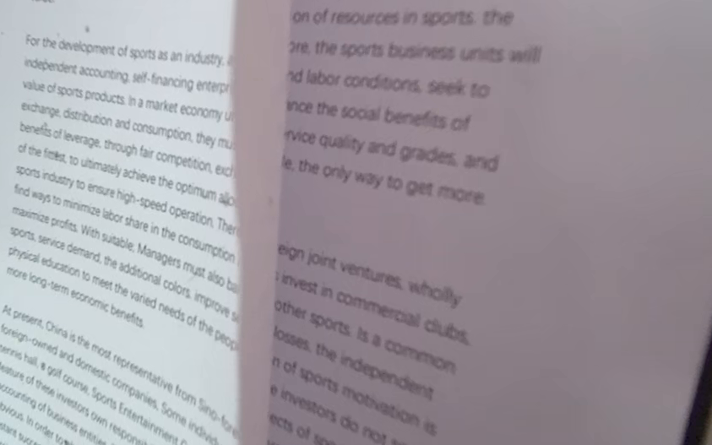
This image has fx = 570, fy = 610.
(1) What is the Euclidean distance between pixel 674,412 and pixel 149,266 (cm)?
Solution: 12
(2) What is the Euclidean distance between pixel 624,58 and pixel 207,96 (cm)?
Solution: 9
(3) What is the Euclidean distance between pixel 507,375 and pixel 472,420 (cm)?
Solution: 1
(4) Does the gap between the lens and pixel 233,335 exceed 6.8 cm?
Solution: Yes
(5) What's the depth to pixel 624,58 (cm)?
Solution: 11
(6) Please compare pixel 149,266 and pixel 472,420 and say which is nearer to the camera.
Solution: pixel 472,420
(7) Quick one: depth of pixel 507,375 (cm)?
Solution: 12
